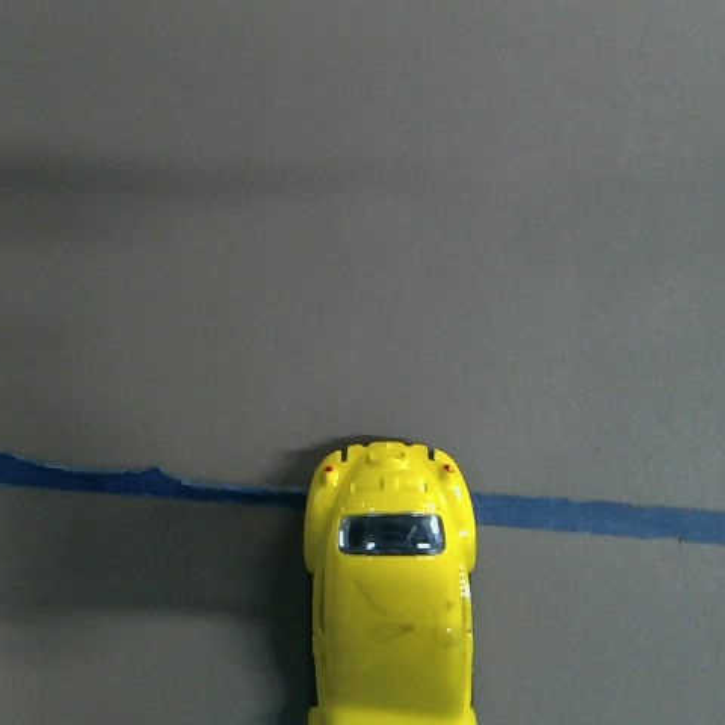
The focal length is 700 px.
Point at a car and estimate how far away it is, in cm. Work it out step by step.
Location: (390, 520)
Endpoints: (313, 583), (468, 583)
Size in the image = 468 - 313 = 155 px
Actual size: about 3.9 cm
Distance from the camera = focal length * actual size / size in the image = 700 * 3.9 / 155 = 17.6 cm
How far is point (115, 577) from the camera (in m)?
0.208
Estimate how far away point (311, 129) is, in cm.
21.0
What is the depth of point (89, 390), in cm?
21.0
